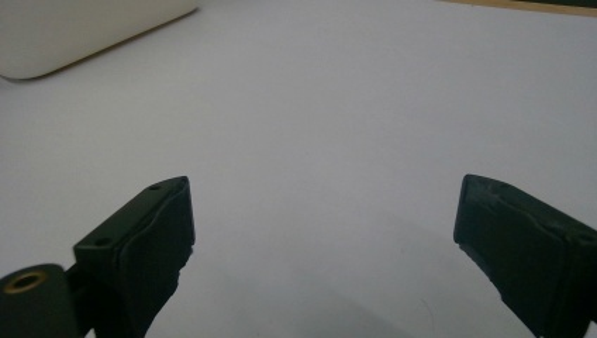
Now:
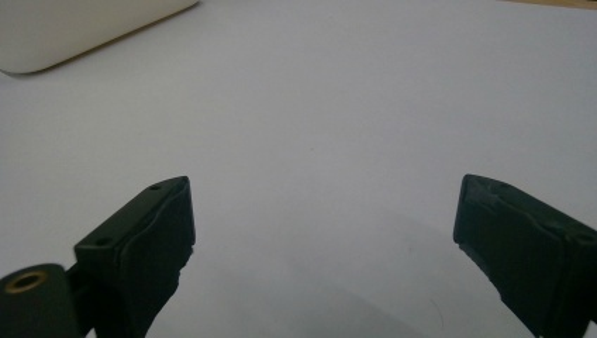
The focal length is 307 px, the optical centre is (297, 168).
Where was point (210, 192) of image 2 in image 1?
[209, 194]
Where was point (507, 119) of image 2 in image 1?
[502, 122]
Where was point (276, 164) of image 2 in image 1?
[274, 167]
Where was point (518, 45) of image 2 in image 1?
[512, 51]
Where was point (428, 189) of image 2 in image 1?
[424, 191]
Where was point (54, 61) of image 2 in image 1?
[54, 66]
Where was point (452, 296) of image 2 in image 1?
[448, 296]
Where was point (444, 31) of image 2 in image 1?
[439, 37]
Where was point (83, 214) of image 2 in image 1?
[82, 217]
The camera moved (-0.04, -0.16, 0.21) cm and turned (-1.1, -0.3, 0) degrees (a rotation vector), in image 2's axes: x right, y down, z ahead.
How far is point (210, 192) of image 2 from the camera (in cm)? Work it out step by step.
Same point in image 1: (209, 194)
Lens distortion: small
With the camera's turn undone = (209, 194) rotated by (1.1, 0.3, 0) degrees = (211, 188)
Parallax in y = 188 - 192 = -4 px, too small to triangulate
Estimated depth ≈ 17.3 cm
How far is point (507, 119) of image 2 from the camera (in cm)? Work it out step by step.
Same point in image 1: (502, 122)
Lens distortion: small
With the camera's turn undone = (502, 122) rotated by (1.1, 0.3, 0) degrees = (505, 116)
Parallax in y = 116 - 119 = -3 px, too small to triangulate
Estimated depth ≈ 20.0 cm
